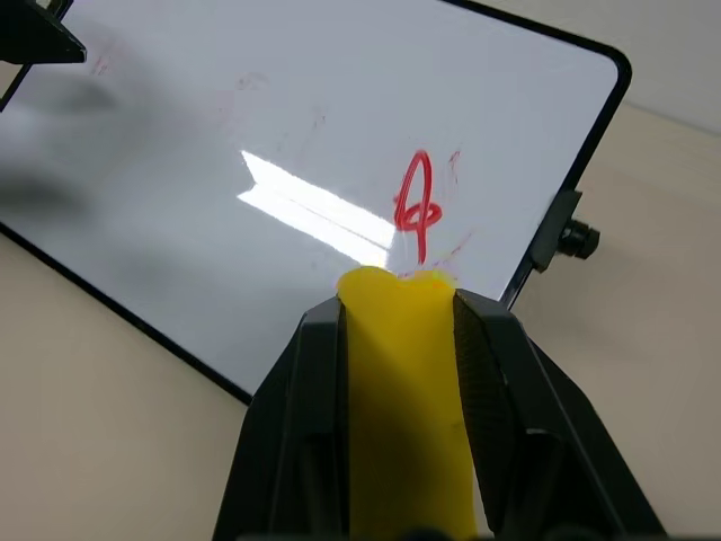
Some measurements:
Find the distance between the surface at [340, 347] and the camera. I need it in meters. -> approx. 0.080 meters
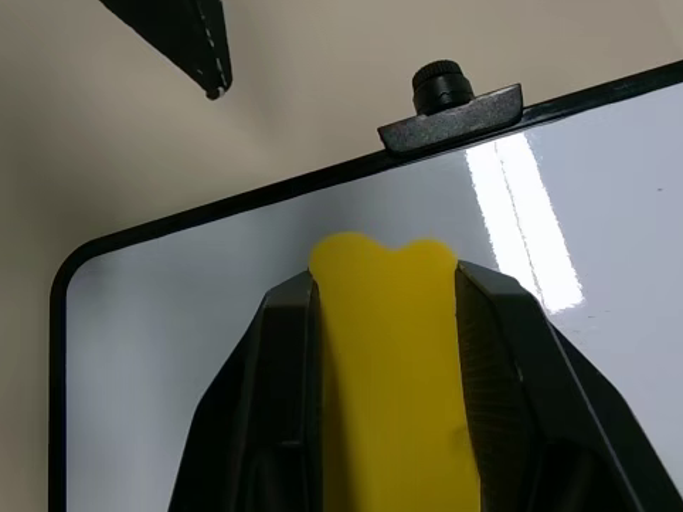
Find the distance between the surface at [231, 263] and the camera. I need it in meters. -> approx. 0.121 meters
